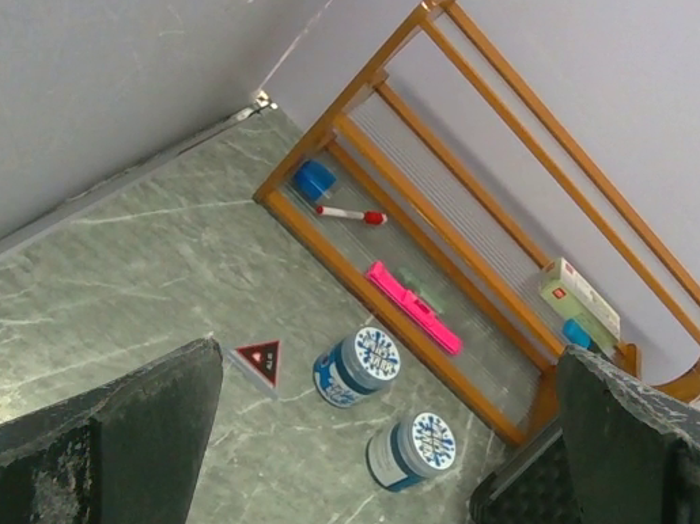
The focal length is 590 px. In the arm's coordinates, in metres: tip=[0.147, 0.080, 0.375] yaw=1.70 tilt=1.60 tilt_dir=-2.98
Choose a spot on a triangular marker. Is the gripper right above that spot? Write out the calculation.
Triangular marker: at (257, 356)
Going straight down, the gripper lands: below the image
Gap right in the image ~ 0.126 m
Gap up in the image ~ 0.237 m
Image right, in the arm's axes = (cos(yaw), sin(yaw)) = (cos(1.70), sin(1.70)) = (-0.129, 0.992)
Image up, in the arm's axes = (-sin(yaw), cos(yaw)) = (-0.992, -0.129)
Move = gap right * image right + gap up * image up = 0.126 * (-0.129, 0.992) + 0.237 * (-0.992, -0.129) = (-0.251, 0.094) m
New position = tip + move = (0.147, 0.080) + (-0.251, 0.094) = (-0.104, 0.174) m
Distance to move = sqrt((-0.251)**2 + 0.094**2) = 0.268 m
Lined up (within 0.02 m)? 0.268 >= 0.02, so no
